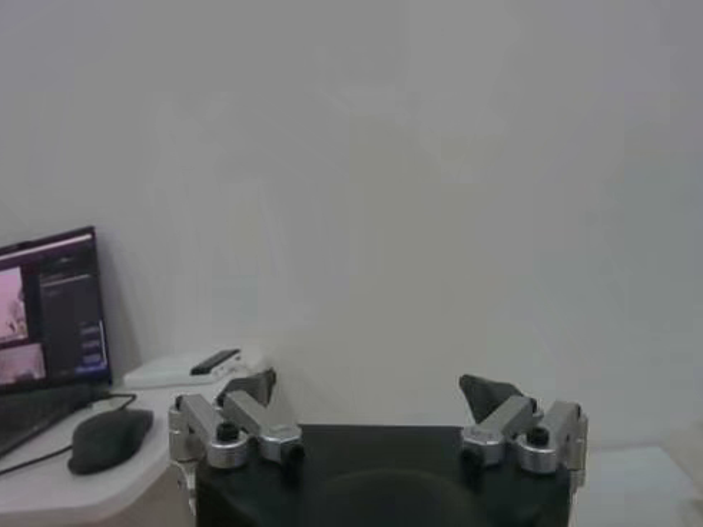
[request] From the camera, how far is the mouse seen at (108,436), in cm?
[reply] 45.9 centimeters
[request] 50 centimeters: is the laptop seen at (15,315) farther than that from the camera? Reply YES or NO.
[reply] YES
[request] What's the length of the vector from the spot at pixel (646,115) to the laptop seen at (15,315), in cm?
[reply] 97.3 centimeters
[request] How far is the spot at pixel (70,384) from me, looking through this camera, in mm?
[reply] 736 millimeters
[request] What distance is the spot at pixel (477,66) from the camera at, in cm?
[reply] 61.0 centimeters
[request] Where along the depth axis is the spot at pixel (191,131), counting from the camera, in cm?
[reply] 70.4 centimeters
